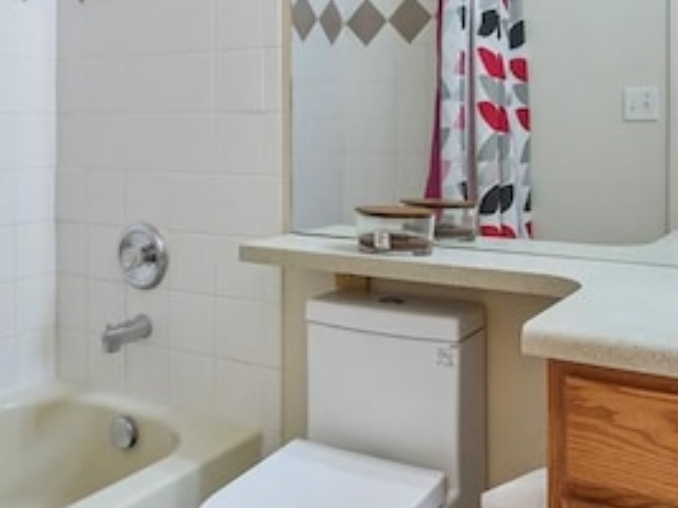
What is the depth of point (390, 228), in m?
1.753
